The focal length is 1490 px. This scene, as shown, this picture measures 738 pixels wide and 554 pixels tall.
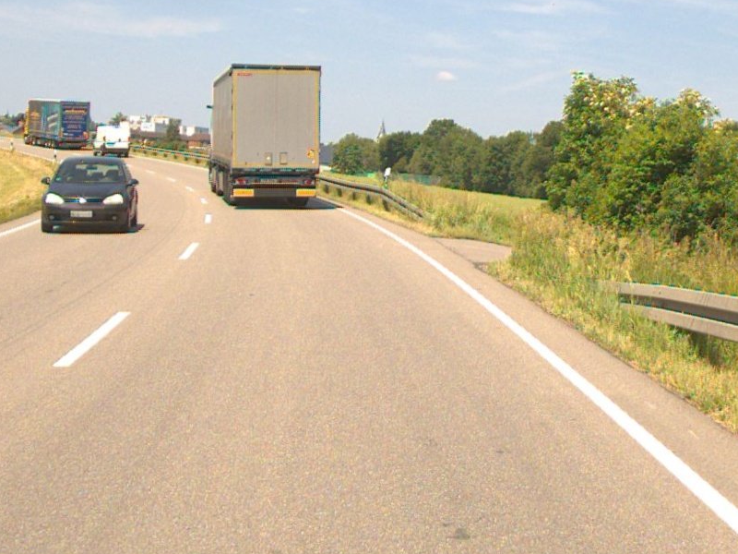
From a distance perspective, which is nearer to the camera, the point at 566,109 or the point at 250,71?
the point at 566,109

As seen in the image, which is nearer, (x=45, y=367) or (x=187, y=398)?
(x=187, y=398)

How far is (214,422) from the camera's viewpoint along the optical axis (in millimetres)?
9040

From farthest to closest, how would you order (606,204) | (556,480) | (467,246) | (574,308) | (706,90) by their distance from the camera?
1. (706,90)
2. (606,204)
3. (467,246)
4. (574,308)
5. (556,480)

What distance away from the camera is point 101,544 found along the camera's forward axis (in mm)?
6241

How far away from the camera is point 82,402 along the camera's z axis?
31.9ft

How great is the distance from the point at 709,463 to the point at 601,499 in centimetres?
108

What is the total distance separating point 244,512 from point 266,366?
4.81 metres

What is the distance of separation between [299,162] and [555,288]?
84.0 feet

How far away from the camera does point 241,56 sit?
41.5 m

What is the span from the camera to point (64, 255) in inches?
950

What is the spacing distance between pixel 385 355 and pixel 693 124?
780 inches

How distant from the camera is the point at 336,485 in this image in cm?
724

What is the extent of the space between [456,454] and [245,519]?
1.66 m

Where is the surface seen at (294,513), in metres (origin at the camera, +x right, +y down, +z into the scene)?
(-0.32, 0.99, 6.67)

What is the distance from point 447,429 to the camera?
8683mm

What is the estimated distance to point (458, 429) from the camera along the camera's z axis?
8.68 meters

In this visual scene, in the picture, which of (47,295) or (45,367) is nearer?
(45,367)

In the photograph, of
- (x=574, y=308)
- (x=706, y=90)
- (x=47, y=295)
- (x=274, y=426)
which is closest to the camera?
(x=274, y=426)

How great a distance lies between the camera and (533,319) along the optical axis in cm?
1464

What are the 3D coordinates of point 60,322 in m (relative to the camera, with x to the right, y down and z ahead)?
(-2.94, 0.40, 14.40)

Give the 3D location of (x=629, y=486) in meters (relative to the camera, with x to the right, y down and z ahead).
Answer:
(1.25, 0.95, 7.18)

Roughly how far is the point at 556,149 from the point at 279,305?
2066cm
